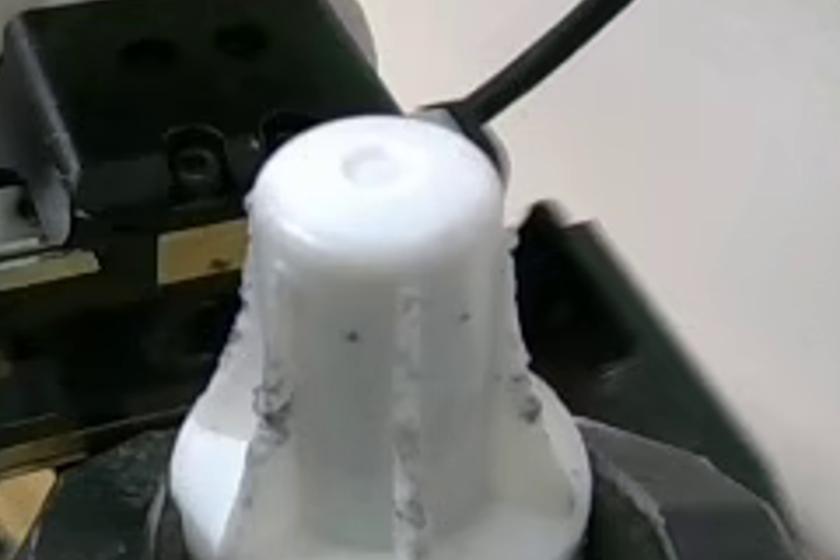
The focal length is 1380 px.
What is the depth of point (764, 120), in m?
0.328
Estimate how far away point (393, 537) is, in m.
0.079
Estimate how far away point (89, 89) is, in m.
0.144
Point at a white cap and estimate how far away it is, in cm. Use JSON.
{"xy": [379, 477], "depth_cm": 7.7}
